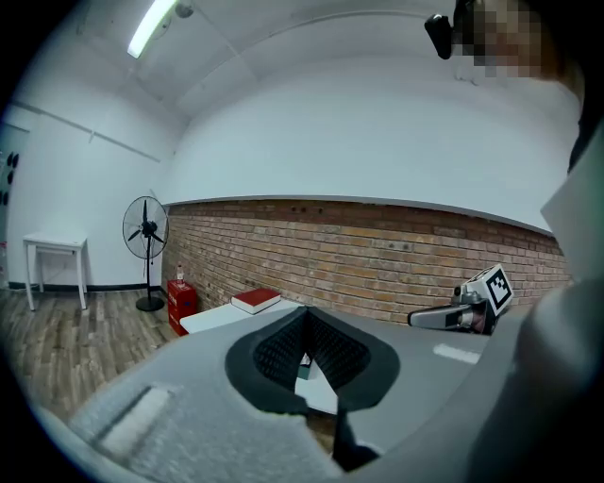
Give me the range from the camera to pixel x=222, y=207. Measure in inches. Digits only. 49.5
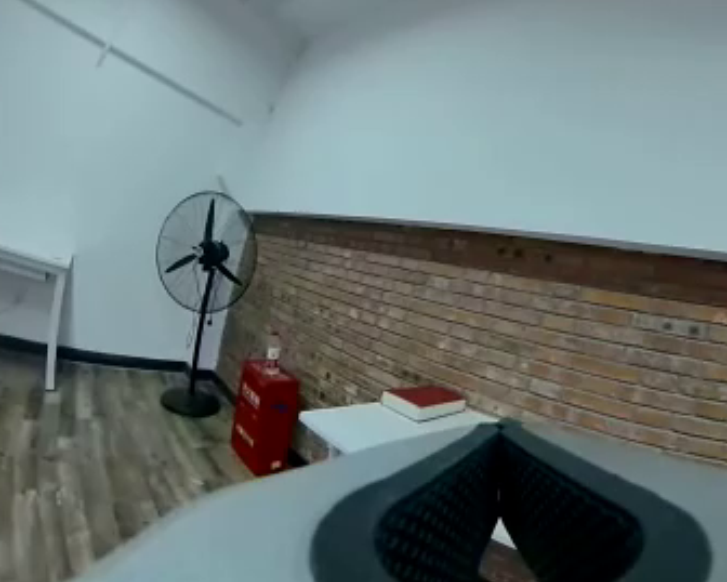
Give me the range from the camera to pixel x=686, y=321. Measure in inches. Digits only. 25.4
